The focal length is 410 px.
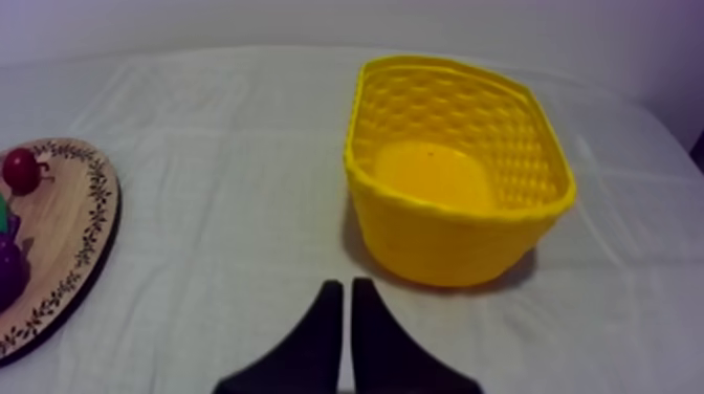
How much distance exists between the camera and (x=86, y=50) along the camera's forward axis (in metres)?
0.561

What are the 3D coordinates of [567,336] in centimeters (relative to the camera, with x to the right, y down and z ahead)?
(17.3, 11.8, 30.2)

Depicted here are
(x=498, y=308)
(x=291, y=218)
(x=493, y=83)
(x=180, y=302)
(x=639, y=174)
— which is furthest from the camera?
(x=639, y=174)

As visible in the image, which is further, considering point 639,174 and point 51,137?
point 639,174

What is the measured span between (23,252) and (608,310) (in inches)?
22.04

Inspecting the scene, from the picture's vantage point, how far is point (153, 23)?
0.558m

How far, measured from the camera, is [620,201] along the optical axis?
1.446 feet

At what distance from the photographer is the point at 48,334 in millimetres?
238

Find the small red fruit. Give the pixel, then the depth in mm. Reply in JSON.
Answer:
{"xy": [22, 169], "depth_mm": 321}

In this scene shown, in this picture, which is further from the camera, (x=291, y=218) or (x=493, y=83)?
(x=493, y=83)

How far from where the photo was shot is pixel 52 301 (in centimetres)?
25.0

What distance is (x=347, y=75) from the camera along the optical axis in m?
0.562

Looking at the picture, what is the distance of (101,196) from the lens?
0.336m

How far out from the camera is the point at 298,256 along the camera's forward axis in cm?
33.3

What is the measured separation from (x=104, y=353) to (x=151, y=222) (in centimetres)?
13.2

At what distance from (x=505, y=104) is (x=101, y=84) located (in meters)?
0.555

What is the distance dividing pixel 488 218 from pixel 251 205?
0.213 metres

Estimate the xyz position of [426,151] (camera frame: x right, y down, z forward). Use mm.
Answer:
(70, -53, 449)
